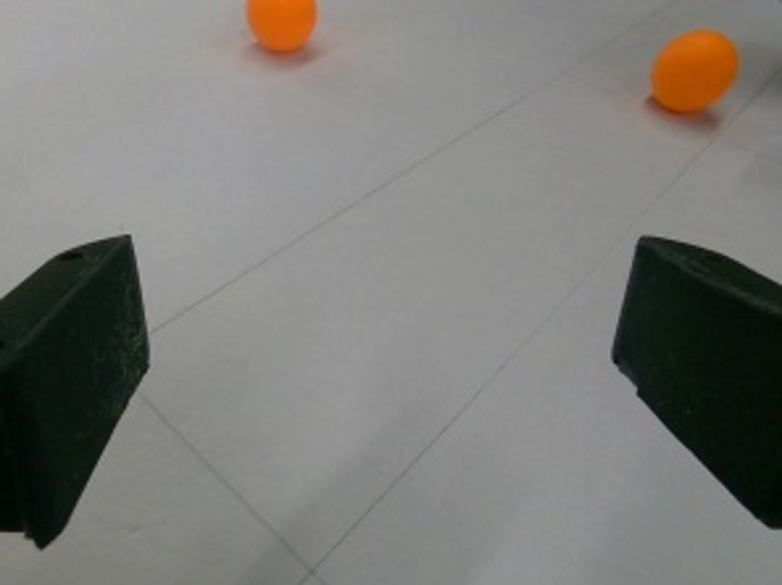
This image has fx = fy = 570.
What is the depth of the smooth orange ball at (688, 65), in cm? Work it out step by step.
Physical size ≈ 3.7 cm
Edges: (668, 45), (718, 95)
Apparent size = √((718 - 668)² + (95 - 45)²) = 71 px
Depth = focal length × physical size / apparent size = 570 × 3.7 / 71 = 29.7 cm
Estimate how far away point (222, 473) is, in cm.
15.6
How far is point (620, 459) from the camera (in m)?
0.168
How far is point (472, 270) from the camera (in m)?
0.219
